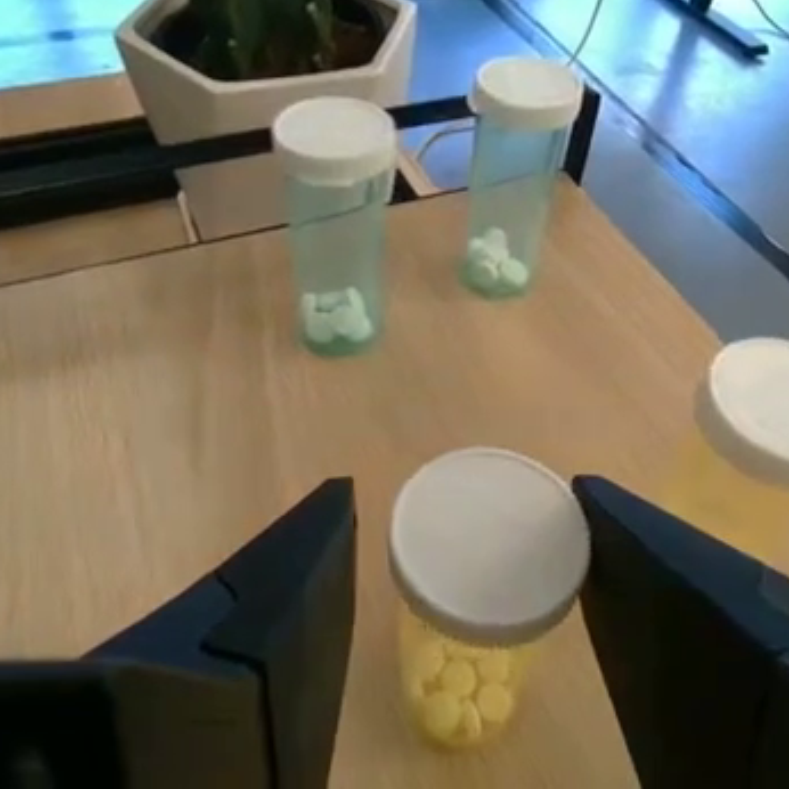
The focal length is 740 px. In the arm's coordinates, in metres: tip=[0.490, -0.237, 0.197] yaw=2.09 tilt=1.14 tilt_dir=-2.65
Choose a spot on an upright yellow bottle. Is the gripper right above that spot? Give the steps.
Upright yellow bottle: at (484, 596)
Spot straight below the gripper: (476, 505)
Offset right in the image ≈ -0.002 m
Offset up in the image ≈ -0.020 m
Image right, in the arm's axes = (cos(yaw), sin(yaw)) = (cos(2.09), sin(2.09)) = (-0.496, 0.868)
Image up, in the arm's axes = (-sin(yaw), cos(yaw)) = (-0.868, -0.496)
Move = offset right × image right + offset up × image up = -0.002 × (-0.496, 0.868) + (-0.020) × (-0.868, -0.496) = (0.018, 0.008) m
Target = tip + move = (0.490, -0.237) + (0.018, 0.008) = (0.508, -0.229) m
Distance to move = √(0.018² + 0.008²) = 0.01970 m
Lined up (within 0.02 m)? 0.01970 < 0.02, so yes
